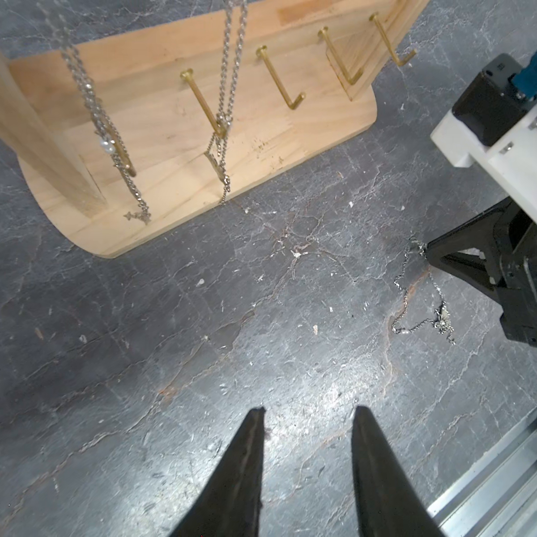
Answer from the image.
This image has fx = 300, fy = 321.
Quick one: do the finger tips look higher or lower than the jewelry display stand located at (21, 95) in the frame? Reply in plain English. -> The finger tips are lower in the frame.
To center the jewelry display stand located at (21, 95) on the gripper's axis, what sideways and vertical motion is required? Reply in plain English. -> Aligning the claw with the jewelry display stand located at (21, 95) in gripper coordinates takes 9 cm left and 9 cm up.
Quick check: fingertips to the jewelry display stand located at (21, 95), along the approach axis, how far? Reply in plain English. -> Along the tool axis, the jewelry display stand located at (21, 95) sits beyond the tool tip by 5 cm.
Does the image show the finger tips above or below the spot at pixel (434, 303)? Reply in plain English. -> In the image, the finger tips are below the spot at pixel (434, 303).
